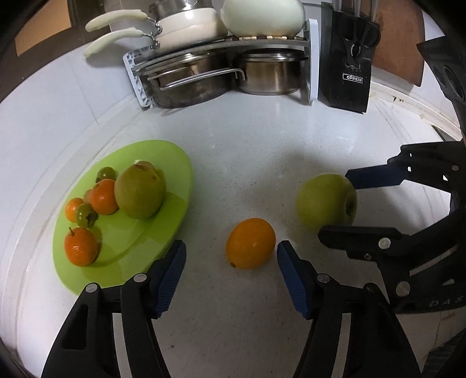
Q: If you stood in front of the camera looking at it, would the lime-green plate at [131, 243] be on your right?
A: yes
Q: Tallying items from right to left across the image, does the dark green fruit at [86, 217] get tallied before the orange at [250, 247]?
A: no
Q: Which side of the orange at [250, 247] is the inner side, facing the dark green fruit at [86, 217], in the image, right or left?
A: left
